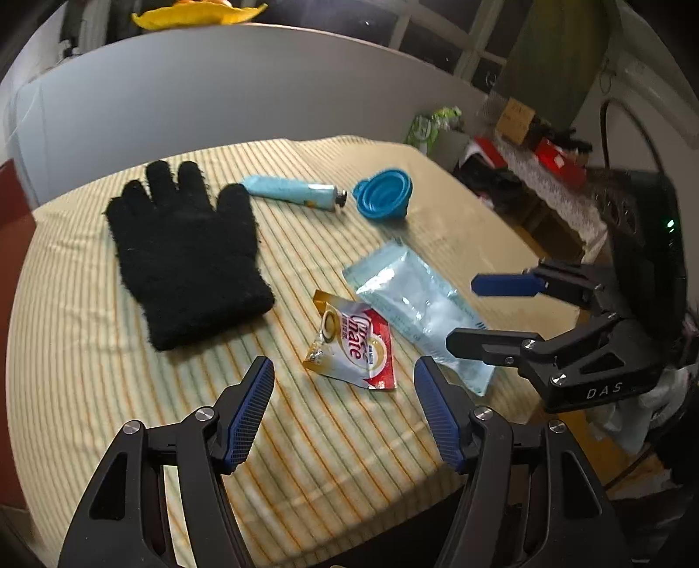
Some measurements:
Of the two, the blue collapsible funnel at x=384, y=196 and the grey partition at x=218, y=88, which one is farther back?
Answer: The grey partition.
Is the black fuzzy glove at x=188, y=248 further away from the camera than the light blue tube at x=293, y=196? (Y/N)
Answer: N.
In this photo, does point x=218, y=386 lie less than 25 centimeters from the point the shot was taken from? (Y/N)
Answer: Y.
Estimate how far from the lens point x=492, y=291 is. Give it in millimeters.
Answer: 186 millimeters.
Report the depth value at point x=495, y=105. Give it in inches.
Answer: 31.4 inches.
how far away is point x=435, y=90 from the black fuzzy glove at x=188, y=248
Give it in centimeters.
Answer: 90.7 centimeters.
